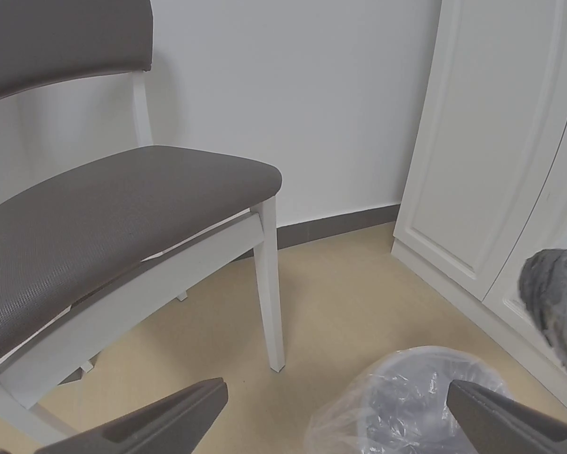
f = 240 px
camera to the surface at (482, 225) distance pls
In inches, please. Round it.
20
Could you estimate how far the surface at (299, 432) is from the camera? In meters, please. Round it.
0.37
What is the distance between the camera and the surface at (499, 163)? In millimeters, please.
439
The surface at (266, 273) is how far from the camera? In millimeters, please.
359
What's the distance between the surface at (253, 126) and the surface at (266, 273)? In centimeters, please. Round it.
49
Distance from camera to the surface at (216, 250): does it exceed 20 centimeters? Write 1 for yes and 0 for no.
1
